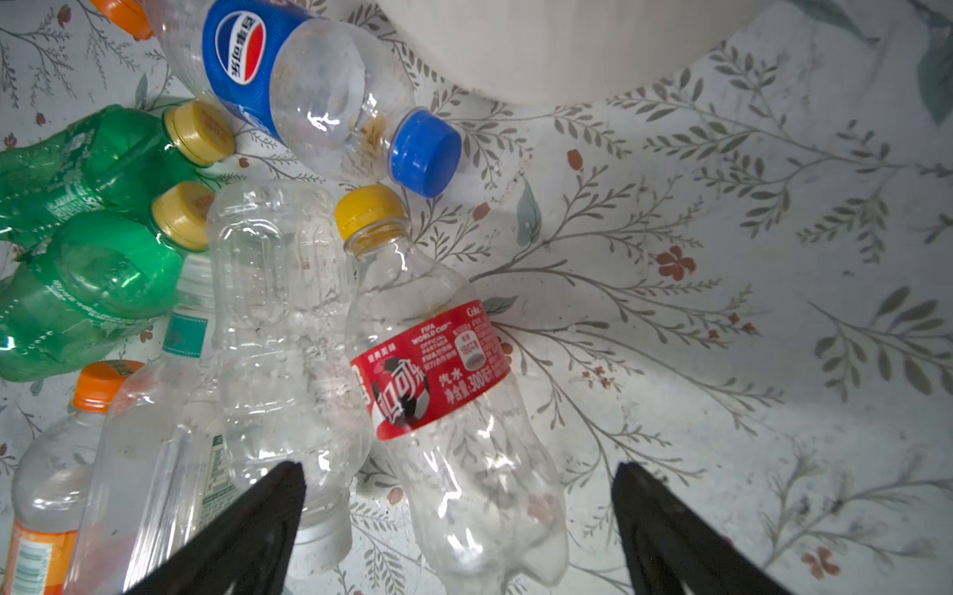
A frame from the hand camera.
Question: If a horizontal line swept up the image from its bottom edge, which would it touch first, the green bottle located at x=120, y=155 or the orange cap located at x=104, y=377?
Answer: the orange cap

Question: If this photo were cut into a left photo and a right photo, which one, right or left, would the green bottle located at x=120, y=155 mostly fit into?
Answer: left

Question: To lose sight of the orange cap located at x=104, y=377 as quickly as possible by panning, which way should the camera go, left or right?
Answer: right

Question: Suppose two copies of the green bottle located at x=120, y=155 slid sideways at the same speed in opposite directions. Which way, right or left, is the one that exits the photo last going?
Answer: right

